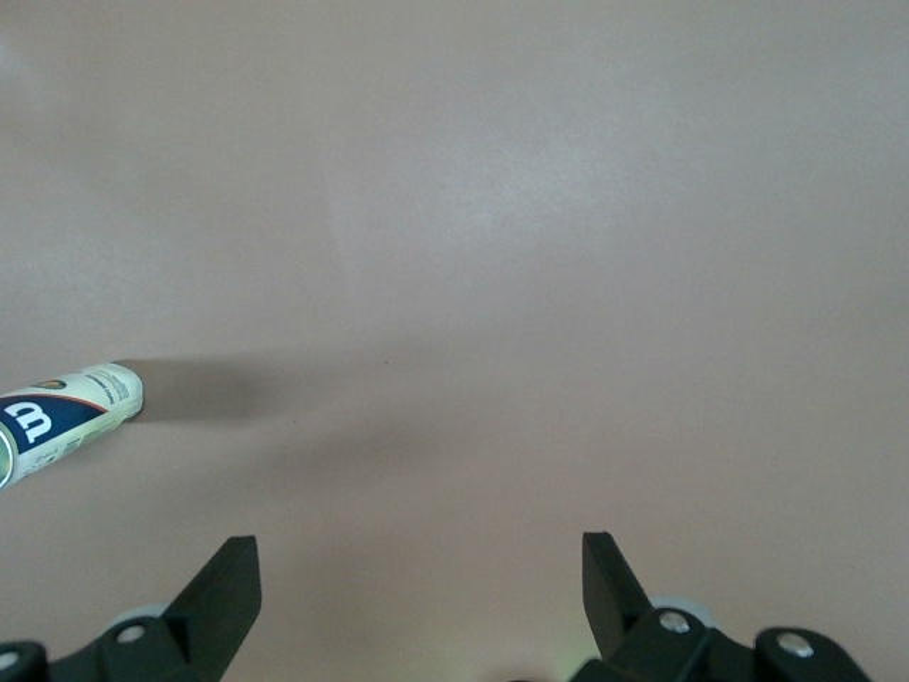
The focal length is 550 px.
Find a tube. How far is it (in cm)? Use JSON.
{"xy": [71, 409], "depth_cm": 50.8}
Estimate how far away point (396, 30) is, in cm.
58.7
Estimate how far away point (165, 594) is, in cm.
67.7
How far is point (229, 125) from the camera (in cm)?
59.7
